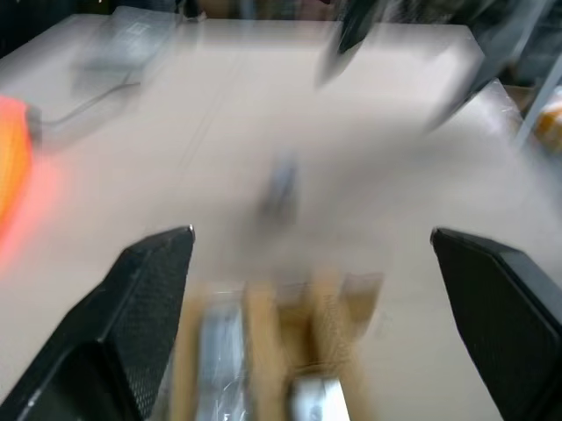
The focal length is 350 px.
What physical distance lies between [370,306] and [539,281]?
16.9 centimetres

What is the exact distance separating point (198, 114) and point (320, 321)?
1.240 ft

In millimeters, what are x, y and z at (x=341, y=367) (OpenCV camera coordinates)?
(35, 89, 199)

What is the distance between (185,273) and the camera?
94 mm

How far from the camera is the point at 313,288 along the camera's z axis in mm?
235

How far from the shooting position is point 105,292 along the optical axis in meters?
0.063

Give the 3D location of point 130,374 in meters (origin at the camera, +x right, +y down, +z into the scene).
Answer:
(-0.027, 0.029, 0.061)

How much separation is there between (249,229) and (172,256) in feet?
0.808

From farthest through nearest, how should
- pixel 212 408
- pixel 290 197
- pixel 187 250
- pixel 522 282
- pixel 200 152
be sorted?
pixel 200 152, pixel 290 197, pixel 212 408, pixel 187 250, pixel 522 282

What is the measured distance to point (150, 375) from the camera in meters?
0.069

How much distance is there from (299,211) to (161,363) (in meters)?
0.275

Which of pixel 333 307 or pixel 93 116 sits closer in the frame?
pixel 333 307

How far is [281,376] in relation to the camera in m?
0.196

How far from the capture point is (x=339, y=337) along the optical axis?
0.211m

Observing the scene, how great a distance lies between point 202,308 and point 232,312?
0.070 feet

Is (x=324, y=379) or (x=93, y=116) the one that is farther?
(x=93, y=116)

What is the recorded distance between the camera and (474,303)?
0.080m

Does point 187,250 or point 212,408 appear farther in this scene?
point 212,408

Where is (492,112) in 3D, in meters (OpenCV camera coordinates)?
(0.287, -0.136, 0.467)

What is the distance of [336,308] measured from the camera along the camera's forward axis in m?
0.226

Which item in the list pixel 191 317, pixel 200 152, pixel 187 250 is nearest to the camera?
pixel 187 250

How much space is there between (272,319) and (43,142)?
1.355ft

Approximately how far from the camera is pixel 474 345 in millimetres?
79
